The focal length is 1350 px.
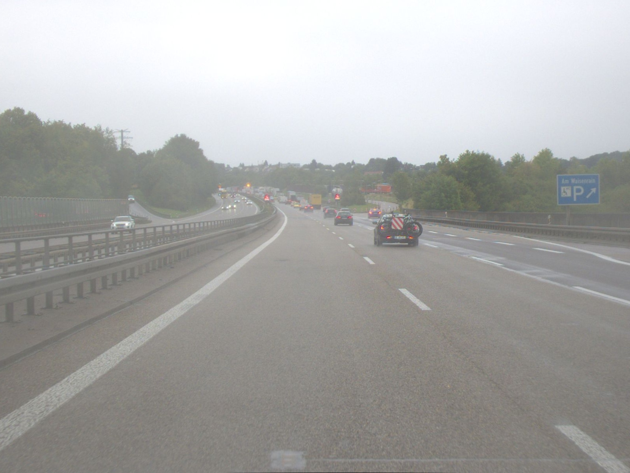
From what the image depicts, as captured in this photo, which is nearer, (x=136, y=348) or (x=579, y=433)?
(x=579, y=433)

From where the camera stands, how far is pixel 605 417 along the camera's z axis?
33.8 ft

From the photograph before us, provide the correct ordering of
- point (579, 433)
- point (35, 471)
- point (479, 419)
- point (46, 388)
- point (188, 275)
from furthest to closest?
1. point (188, 275)
2. point (46, 388)
3. point (479, 419)
4. point (579, 433)
5. point (35, 471)

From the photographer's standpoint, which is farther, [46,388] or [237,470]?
[46,388]

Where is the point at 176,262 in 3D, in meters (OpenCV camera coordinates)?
(-3.72, 0.69, 36.24)

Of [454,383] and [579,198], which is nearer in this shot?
[454,383]

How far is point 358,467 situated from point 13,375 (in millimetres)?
5546

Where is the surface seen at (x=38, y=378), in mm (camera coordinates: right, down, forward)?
(-2600, 1322, 12712)

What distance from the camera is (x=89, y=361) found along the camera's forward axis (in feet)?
46.5

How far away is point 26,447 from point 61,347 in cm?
649

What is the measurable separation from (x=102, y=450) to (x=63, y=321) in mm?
9562

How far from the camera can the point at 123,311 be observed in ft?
66.4

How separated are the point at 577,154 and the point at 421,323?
6032 centimetres

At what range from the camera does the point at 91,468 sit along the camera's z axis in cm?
825

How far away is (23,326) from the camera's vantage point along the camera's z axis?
17.3m

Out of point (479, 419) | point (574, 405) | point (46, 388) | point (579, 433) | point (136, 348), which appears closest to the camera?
point (579, 433)

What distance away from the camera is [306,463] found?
831cm

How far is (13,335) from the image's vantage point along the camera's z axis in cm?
1593

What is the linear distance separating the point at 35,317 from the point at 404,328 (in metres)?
5.11

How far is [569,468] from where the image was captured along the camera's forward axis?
8263mm

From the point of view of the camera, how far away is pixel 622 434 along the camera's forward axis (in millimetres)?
9474

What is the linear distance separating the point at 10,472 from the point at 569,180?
7130 cm

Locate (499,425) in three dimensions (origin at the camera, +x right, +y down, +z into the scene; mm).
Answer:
(1353, 1379, 9883)
